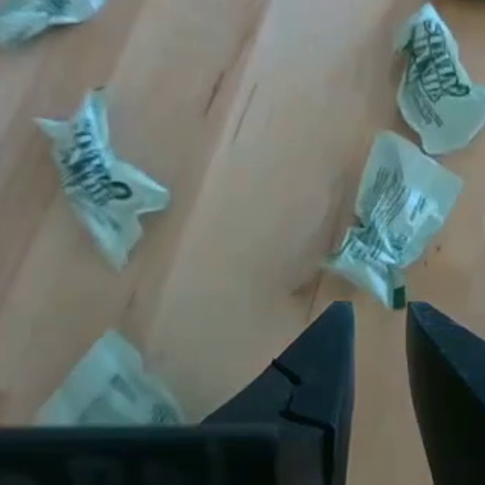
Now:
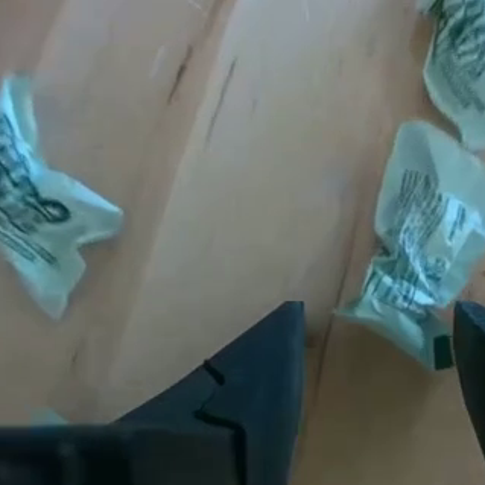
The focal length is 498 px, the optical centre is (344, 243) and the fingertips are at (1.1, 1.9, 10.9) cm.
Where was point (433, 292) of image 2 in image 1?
[395, 255]
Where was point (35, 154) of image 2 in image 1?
[108, 149]
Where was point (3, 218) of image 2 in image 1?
[86, 194]
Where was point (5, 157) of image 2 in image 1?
[88, 150]
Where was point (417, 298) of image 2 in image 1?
[381, 257]
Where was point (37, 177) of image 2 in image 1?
[109, 165]
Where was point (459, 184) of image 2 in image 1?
[420, 180]
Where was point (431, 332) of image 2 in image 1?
[391, 284]
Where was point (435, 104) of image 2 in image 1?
[405, 119]
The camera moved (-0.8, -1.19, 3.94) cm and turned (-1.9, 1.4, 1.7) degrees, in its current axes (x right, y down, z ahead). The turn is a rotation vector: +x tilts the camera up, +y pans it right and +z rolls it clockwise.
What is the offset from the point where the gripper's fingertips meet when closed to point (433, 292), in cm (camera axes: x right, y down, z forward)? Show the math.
Same point in image 1: (395, 255)
Lens distortion: small
Corrected for the turn = (395, 255) rotated by (1.9, -1.4, -1.7) degrees = (383, 237)
Parallax in y = 237 - 292 = -55 px
Pixels from centre = 237 - 243 = -6 px
Depth = (focal length * move down - pixels from centre * move ahead) / parallax = (498 * (-1.19) - (-6) * 3.94) / (-55) = (-592.62 - (-23.64)) / (-55) = -568.98 / (-55) = 10.3 cm
Right of the camera = (x - centre x) * depth / focal length = (433 - 344) * 10.3 / 498 = 1.8 cm
Down from the camera = (y - centre y) * depth / focal length = (292 - 243) * 10.3 / 498 = 1.0 cm
From the fingertips = (right, down, depth) - fingertips = (1.8, 1.0, 10.3) - (1.1, 1.9, 10.9) = (0.7, -0.9, -0.6) cm
Would closing now pinch that exact spot? maybe
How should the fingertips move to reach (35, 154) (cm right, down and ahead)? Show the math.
Same point in image 1: (108, 149)
Lens distortion: small
Corrected for the turn = (108, 149) rotated by (1.9, -1.4, -1.7) degrees = (88, 138)
Parallax in x = 88 - 35 = 53 px
Pixels from centre = 88 - 344 = -256 px
Depth = (focal length * move right - pixels from centre * move ahead) / parallax = (498 * (-0.8) - (-256) * 3.94) / 53 = (-398.4 - (-1008.64)) / 53 = 610.24 / 53 = 11.5 cm
Right of the camera = (x - centre x) * depth / focal length = (35 - 344) * 11.5 / 498 = -7.1 cm
Down from the camera = (y - centre y) * depth / focal length = (154 - 243) * 11.5 / 498 = -2.1 cm
From the fingertips = (right, down, depth) - fingertips = (-7.1, -2.1, 11.5) - (1.1, 1.9, 10.9) = (-8.2, -4.0, 0.6) cm
Would closing now pinch that exact spot? no
